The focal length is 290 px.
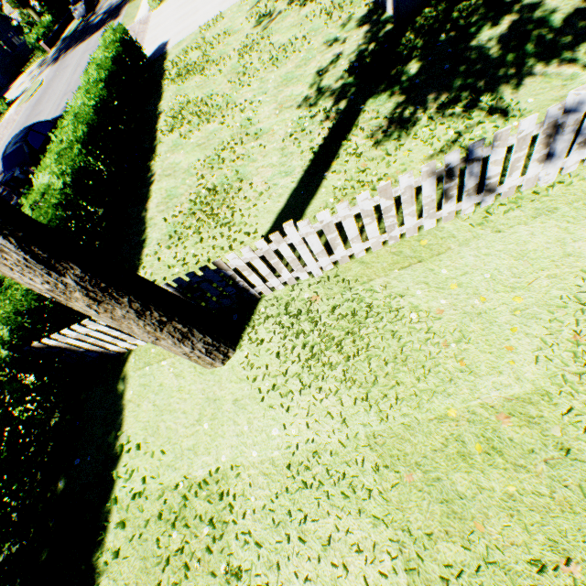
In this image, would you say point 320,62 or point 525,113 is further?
point 320,62

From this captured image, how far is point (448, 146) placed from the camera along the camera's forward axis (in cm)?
514

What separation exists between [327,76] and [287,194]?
4081 mm

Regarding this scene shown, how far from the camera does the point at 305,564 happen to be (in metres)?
3.28

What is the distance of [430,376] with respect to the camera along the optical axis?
11.9ft

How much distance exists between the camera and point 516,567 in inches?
105

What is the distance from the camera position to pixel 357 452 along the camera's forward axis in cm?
358

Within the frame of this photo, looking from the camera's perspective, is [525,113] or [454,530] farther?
[525,113]

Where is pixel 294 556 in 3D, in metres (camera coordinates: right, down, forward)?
(0.02, 3.01, 3.36)

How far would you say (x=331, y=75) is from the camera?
7703 mm

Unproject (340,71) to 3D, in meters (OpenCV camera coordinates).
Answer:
(1.23, -5.75, 7.62)

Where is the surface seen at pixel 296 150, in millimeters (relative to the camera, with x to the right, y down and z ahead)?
(75, -3320, 6832)

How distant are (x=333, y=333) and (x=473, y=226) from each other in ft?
8.41

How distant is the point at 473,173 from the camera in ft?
12.3

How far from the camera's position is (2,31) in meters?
38.9

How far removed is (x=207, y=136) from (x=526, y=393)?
380 inches

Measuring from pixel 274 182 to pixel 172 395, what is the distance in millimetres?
4818

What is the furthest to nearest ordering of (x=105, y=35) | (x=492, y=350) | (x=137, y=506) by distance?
1. (x=105, y=35)
2. (x=137, y=506)
3. (x=492, y=350)

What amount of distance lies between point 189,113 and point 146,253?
5.89 metres

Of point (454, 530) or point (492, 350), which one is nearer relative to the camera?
point (454, 530)

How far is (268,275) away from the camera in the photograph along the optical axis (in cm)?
469

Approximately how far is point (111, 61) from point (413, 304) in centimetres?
1449

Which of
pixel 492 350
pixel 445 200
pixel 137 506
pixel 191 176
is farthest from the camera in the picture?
pixel 191 176
